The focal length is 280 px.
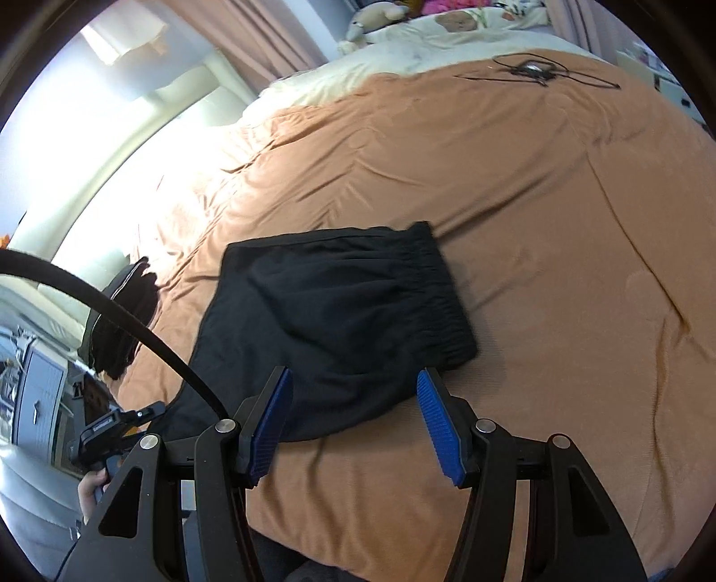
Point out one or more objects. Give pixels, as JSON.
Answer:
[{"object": "blanket", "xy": [559, 233]}]

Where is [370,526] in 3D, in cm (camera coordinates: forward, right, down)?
(17.4, 1.1, 17.9)

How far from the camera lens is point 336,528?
0.597ft

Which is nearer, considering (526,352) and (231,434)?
(231,434)

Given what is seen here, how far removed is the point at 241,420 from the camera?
3.05 inches

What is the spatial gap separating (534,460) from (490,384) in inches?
6.41

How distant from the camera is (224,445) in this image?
2.55 inches

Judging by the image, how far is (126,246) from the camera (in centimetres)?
81.0

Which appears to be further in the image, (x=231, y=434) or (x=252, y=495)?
(x=252, y=495)

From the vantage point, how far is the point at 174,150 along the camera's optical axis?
954 mm

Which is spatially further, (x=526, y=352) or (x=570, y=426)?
(x=526, y=352)

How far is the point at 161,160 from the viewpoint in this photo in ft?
2.975

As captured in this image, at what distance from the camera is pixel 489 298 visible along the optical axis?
0.830ft

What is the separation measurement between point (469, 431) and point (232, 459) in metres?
0.068

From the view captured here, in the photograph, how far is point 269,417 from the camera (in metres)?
0.081

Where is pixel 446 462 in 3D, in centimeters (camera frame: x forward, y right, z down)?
(7.3, 2.7, 4.8)

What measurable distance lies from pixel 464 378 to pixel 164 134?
1.454 m

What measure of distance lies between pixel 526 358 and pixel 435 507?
14.0cm
